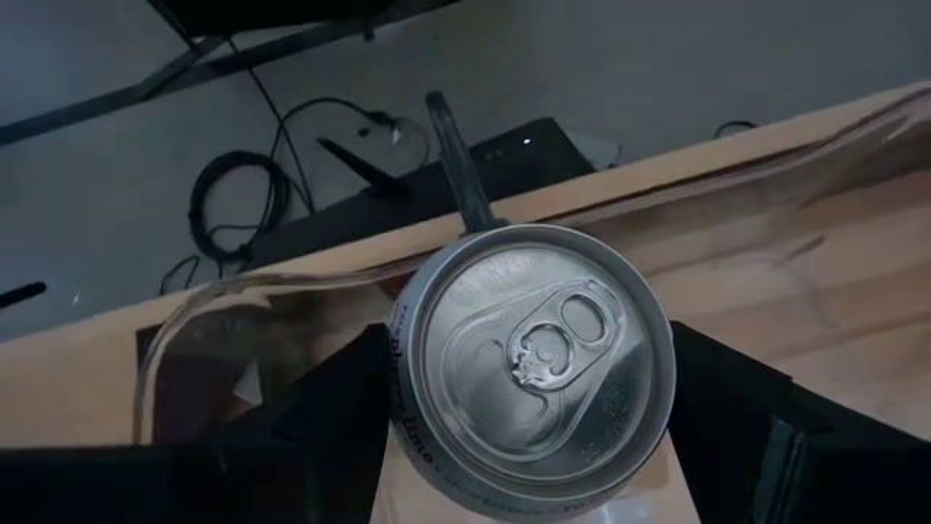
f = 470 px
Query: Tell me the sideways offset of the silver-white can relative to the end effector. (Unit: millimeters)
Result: 3 mm to the right
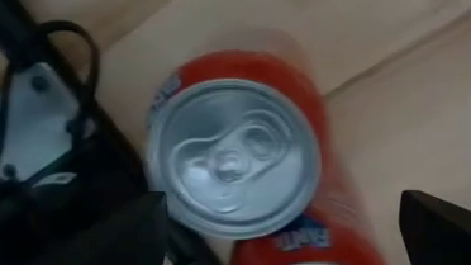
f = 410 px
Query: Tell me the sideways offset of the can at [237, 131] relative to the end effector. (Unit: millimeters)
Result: 12 mm to the left
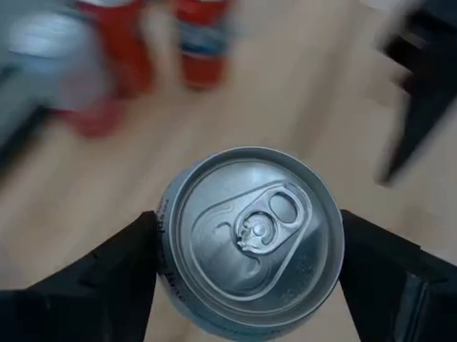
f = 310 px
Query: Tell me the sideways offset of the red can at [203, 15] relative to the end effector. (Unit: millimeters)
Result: 16 mm to the left
